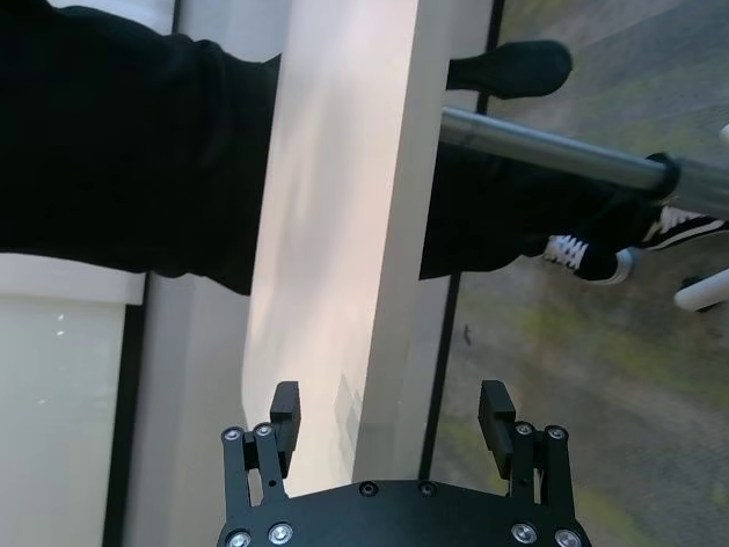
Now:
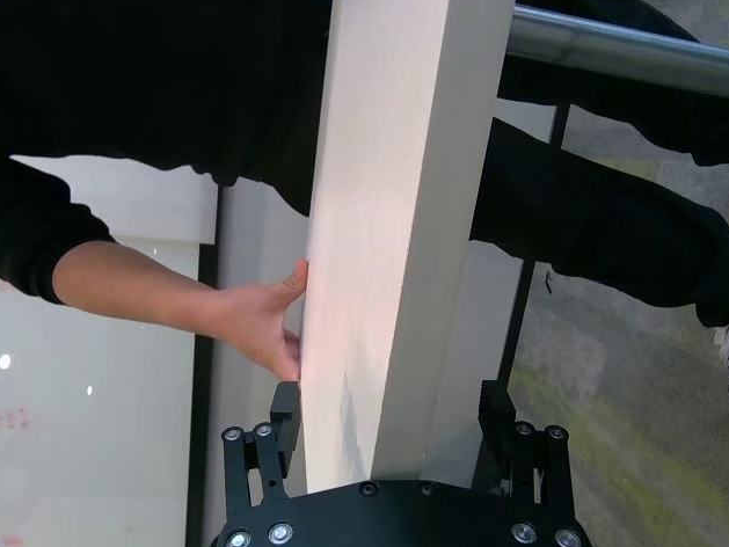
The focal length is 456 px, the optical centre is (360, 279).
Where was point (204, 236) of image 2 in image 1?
[131, 296]
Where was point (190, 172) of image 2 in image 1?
hidden
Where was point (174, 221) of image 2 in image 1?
[98, 282]
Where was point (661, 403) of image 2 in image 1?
[570, 440]
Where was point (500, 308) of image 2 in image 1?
[424, 362]
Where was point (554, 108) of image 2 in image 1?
hidden
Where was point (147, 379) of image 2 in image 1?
[57, 454]
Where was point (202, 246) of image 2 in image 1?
[128, 308]
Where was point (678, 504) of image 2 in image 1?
[592, 533]
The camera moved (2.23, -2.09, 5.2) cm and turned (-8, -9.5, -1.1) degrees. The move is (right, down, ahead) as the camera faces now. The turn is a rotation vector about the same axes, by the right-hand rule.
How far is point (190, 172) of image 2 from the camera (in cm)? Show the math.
In image 1: hidden, so can't triangulate
Depth: about 125.7 cm
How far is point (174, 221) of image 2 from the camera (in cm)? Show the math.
In image 1: (98, 282)
Lens distortion: small
Without the rotation = (98, 282) rotated by (8, 9.5, 1.1) degrees = (189, 216)
Shift in x = 189 - 174 = 15 px
Pixels from centre = 189 - 360 = -171 px
Depth = (focal length * move right - pixels from centre * move ahead) / shift = (456 * 2.23 - (-171) * 5.2) / 15 = (1016.88 - (-889.2)) / 15 = 1906.08 / 15 = 127.1 cm
